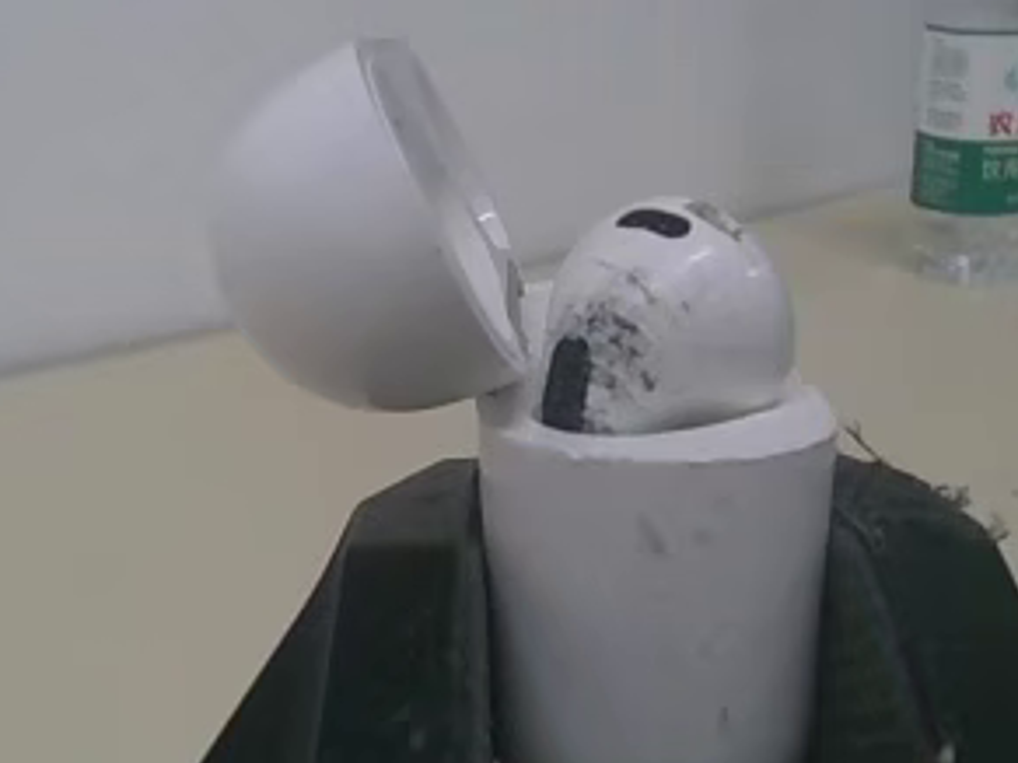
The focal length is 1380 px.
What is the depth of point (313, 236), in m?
0.07
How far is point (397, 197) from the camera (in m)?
0.07
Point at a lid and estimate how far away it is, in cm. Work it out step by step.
Position in the image: (369, 281)
Endpoints: (277, 88), (435, 404)
Size in the image = sqrt((435 - 277)^2 + (404 - 88)^2) = 353 px
Actual size: about 1.9 cm
Depth = focal length * actual size / size in the image = 1380 * 1.9 / 353 = 7.4 cm
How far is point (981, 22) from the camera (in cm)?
68.7
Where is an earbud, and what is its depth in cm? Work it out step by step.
Position in the image: (673, 313)
Endpoints: (547, 316), (792, 316)
Size in the image = 792 - 547 = 245 px
Actual size: about 1.4 cm
Depth = focal length * actual size / size in the image = 1380 * 1.4 / 245 = 7.9 cm
